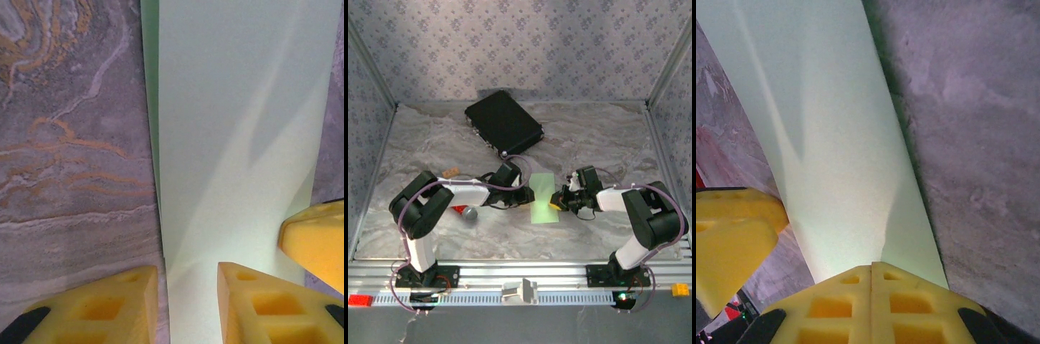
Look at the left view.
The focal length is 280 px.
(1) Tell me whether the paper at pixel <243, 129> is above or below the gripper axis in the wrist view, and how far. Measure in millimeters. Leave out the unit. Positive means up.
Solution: +41
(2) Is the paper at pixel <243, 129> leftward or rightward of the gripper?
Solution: right
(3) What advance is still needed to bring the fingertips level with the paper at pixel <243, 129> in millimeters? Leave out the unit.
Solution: 34
